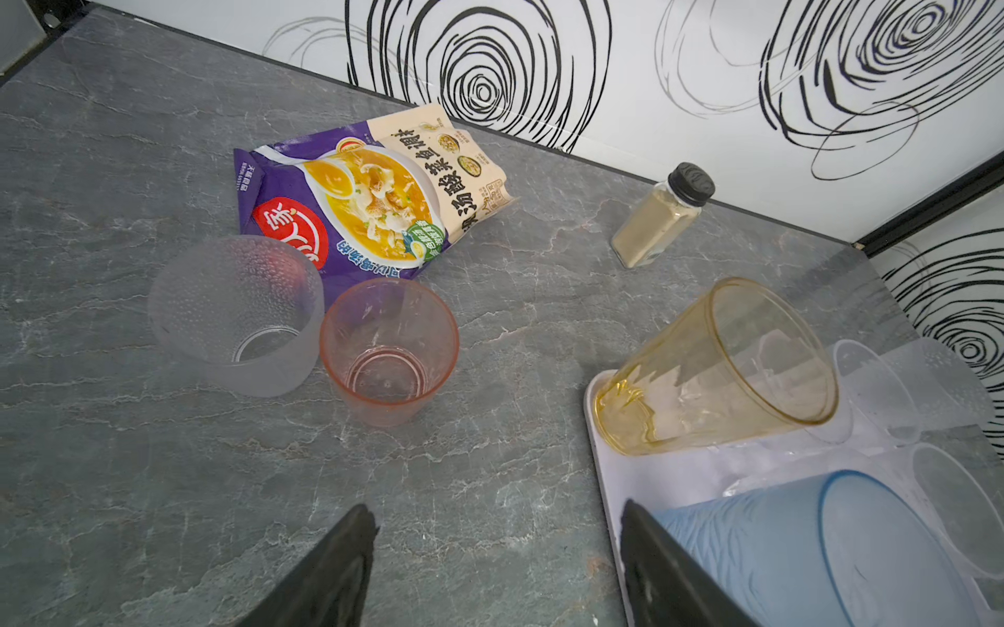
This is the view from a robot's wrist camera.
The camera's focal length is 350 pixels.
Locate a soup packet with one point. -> (369, 200)
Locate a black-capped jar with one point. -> (660, 217)
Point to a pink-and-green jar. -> no pink-and-green jar in this image
